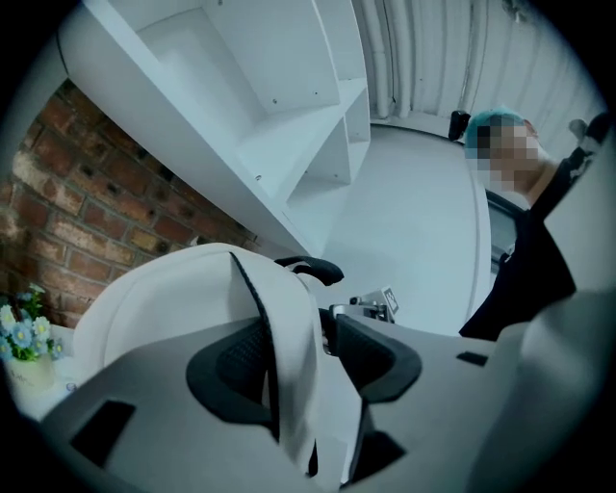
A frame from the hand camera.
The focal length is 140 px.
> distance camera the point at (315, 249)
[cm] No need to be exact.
41 cm
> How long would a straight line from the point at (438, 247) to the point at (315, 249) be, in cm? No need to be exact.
72 cm
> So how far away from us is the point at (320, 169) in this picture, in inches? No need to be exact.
20 in
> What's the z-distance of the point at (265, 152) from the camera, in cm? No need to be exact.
26 cm
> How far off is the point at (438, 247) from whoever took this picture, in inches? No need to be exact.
25 in
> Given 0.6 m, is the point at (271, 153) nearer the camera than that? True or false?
true
